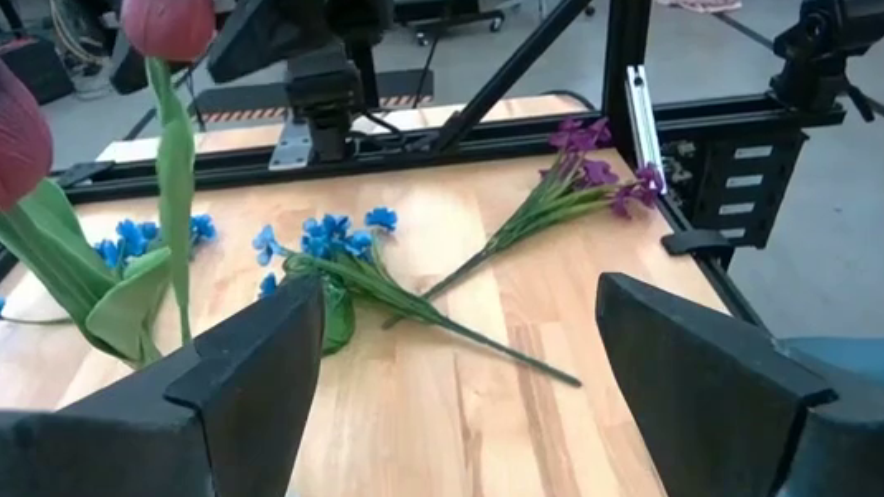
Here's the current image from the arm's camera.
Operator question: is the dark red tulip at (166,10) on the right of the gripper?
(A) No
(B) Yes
A
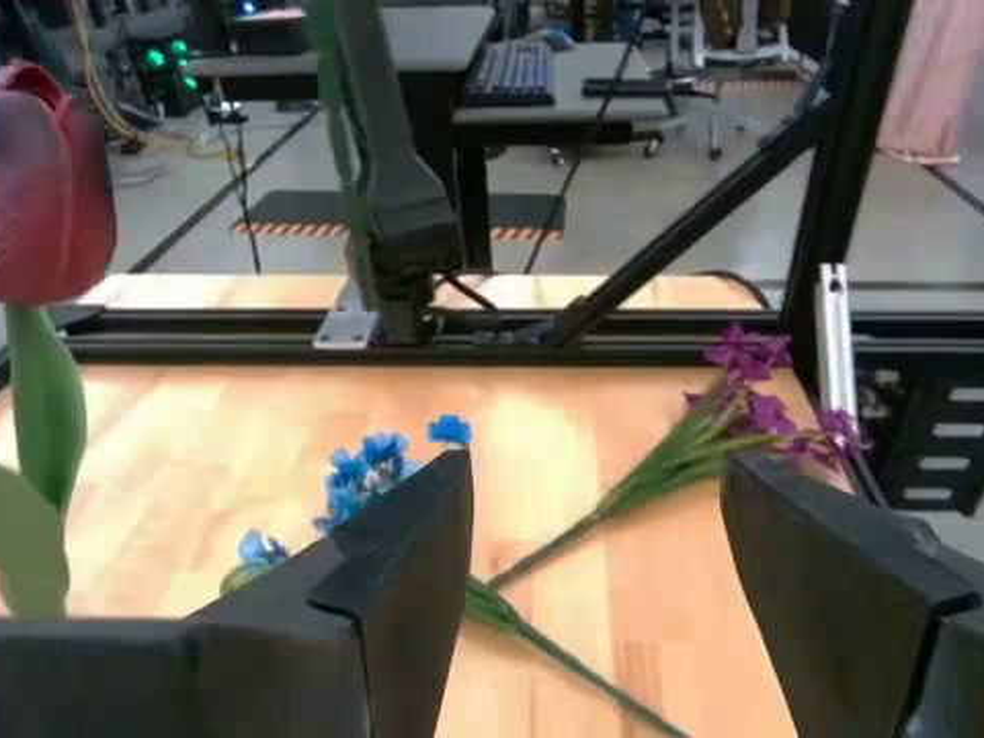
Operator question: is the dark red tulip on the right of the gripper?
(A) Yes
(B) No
B
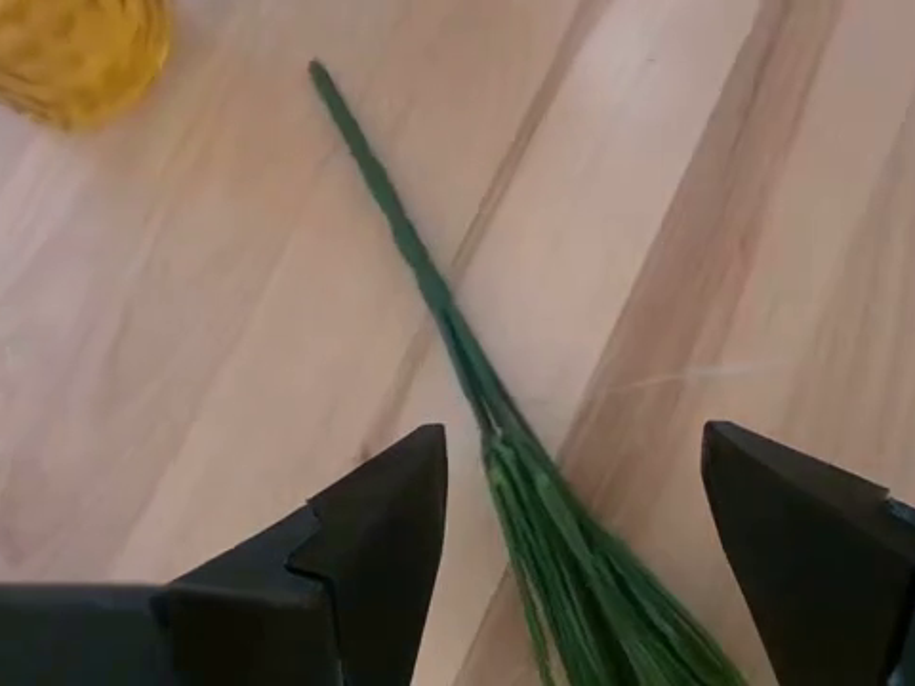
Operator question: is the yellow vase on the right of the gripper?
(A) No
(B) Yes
A
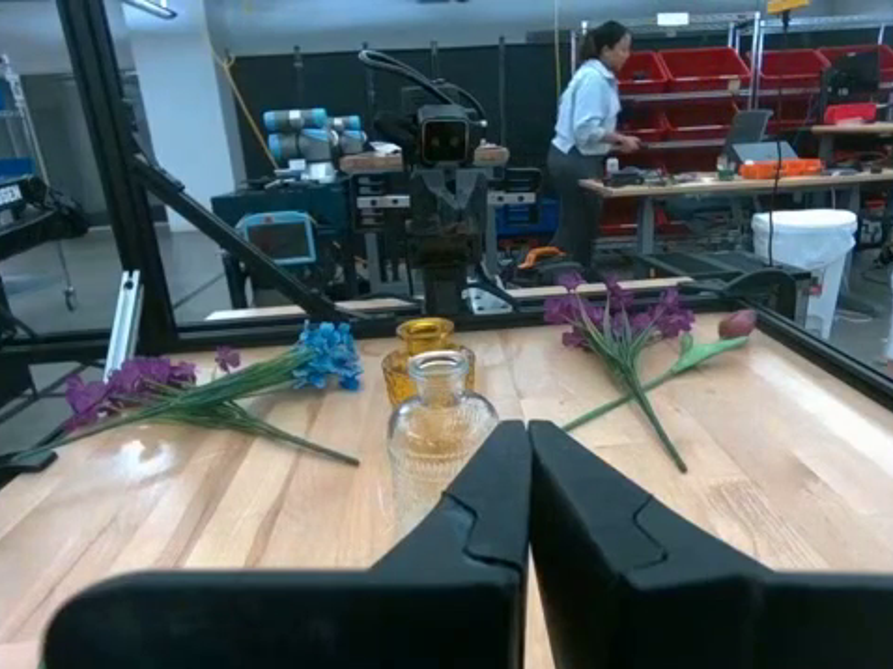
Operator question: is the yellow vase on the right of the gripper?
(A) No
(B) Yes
A
